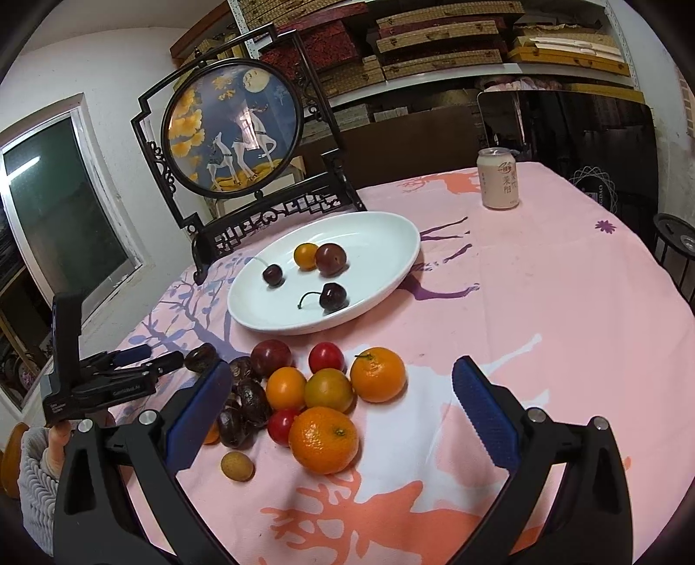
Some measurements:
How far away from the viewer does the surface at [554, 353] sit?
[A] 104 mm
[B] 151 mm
[B]
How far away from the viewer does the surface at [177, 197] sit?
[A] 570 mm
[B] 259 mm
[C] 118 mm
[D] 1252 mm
[D]
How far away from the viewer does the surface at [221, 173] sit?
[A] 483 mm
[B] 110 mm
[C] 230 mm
[A]
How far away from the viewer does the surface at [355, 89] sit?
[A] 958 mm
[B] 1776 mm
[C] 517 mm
[A]
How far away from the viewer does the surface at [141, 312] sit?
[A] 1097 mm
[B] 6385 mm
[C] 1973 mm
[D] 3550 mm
[A]
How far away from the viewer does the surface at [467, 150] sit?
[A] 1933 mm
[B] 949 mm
[B]
